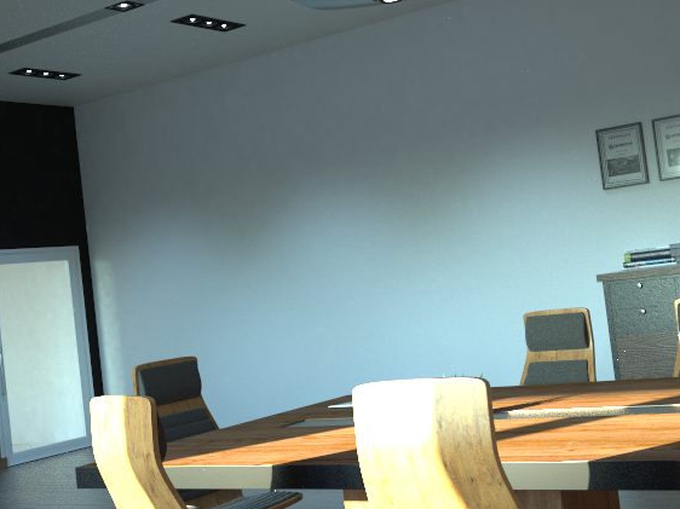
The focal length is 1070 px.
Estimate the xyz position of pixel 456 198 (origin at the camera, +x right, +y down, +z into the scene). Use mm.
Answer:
(1014, -483, 9244)

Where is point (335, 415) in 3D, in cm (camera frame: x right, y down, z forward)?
(-2, 73, 490)

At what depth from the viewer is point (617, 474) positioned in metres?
2.94

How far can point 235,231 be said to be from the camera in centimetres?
1080

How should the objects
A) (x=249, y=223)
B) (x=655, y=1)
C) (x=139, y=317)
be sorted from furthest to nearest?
(x=139, y=317), (x=249, y=223), (x=655, y=1)

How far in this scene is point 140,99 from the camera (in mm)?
11516

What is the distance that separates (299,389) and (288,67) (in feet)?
10.2

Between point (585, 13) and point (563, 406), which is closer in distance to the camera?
point (563, 406)

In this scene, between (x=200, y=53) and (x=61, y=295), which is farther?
(x=61, y=295)

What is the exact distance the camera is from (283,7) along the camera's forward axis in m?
8.86

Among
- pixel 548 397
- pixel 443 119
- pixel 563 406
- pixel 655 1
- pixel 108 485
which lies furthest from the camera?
pixel 443 119

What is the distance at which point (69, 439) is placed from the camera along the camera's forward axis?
11.7 m

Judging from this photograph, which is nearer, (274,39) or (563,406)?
(563,406)

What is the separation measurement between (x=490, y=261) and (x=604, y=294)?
1543 millimetres

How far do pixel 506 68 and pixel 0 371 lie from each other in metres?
5.91

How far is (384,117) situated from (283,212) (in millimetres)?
1459

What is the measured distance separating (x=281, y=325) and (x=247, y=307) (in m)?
0.46

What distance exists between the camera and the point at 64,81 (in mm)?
10809

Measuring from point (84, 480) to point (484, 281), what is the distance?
5362 mm

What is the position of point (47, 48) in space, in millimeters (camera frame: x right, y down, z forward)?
(-2509, -1778, 9442)

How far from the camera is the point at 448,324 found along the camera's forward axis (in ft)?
30.7

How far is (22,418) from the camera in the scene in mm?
11241

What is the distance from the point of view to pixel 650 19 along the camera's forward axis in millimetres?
8119
